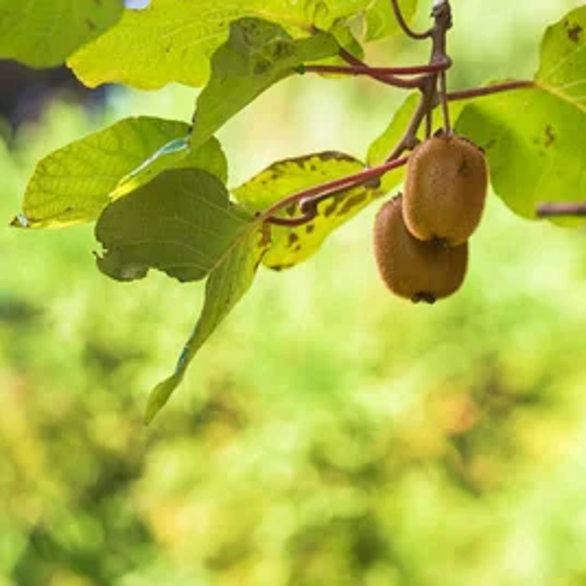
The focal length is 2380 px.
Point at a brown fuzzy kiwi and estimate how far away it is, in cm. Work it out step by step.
Location: (444, 189)
Edges: (438, 241), (453, 136)
Span in pixels = √((453 − 438)² + (241 − 136)²) = 106 px
Physical span ≈ 5.6 cm
Depth = focal length × physical span ÷ span in pixels = 2380 × 5.6 ÷ 106 = 125.7 cm
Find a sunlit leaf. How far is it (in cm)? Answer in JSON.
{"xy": [224, 3], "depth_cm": 133.9}
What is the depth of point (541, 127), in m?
1.412
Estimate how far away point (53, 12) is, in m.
1.122
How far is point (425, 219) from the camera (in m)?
1.256
